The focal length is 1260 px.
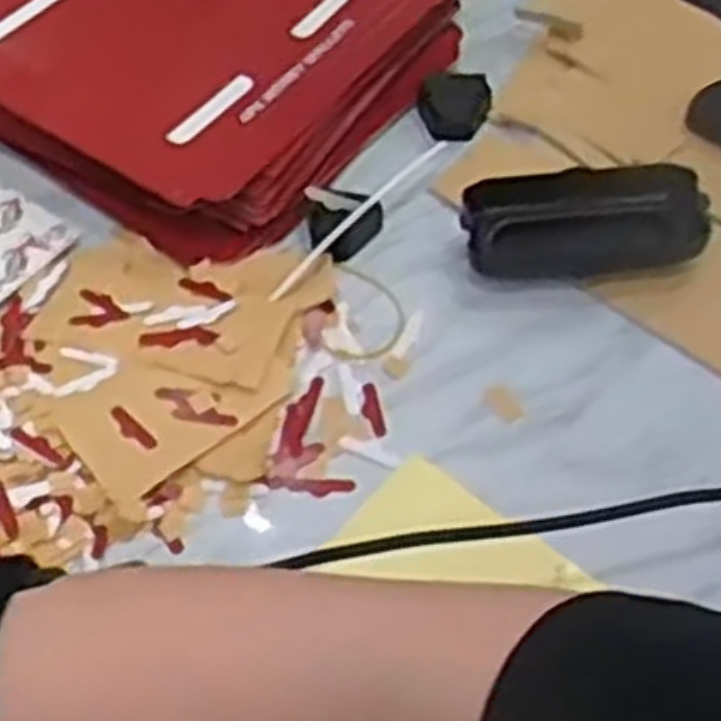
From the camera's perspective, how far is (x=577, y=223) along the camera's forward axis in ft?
1.99

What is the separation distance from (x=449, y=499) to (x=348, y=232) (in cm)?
15.7

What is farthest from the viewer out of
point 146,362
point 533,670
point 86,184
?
point 86,184

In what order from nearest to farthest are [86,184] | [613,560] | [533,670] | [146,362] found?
1. [533,670]
2. [613,560]
3. [146,362]
4. [86,184]

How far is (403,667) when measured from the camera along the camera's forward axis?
31.5 centimetres

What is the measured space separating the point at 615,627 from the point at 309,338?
280 mm

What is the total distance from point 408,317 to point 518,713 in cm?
29.4

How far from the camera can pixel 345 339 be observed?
580mm

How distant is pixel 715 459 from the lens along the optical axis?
1.746 ft

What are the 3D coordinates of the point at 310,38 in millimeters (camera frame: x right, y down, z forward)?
(-26, -168, 650)

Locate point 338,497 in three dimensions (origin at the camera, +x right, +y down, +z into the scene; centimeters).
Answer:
(-0.9, 5.8, 53.5)

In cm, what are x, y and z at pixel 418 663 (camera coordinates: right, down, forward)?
(1.4, 7.4, 31.4)

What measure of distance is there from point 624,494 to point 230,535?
0.545 ft

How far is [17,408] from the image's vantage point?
56.0 centimetres

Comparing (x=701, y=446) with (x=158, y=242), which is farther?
(x=158, y=242)

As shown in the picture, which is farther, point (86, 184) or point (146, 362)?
point (86, 184)

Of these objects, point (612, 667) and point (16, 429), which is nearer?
point (612, 667)

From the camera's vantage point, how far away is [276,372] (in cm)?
56.5

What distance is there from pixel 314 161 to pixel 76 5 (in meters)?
0.18

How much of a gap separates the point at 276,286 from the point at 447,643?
0.31 metres

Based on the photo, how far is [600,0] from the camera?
2.238ft

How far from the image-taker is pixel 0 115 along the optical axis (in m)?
0.65

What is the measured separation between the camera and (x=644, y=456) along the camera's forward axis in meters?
0.53
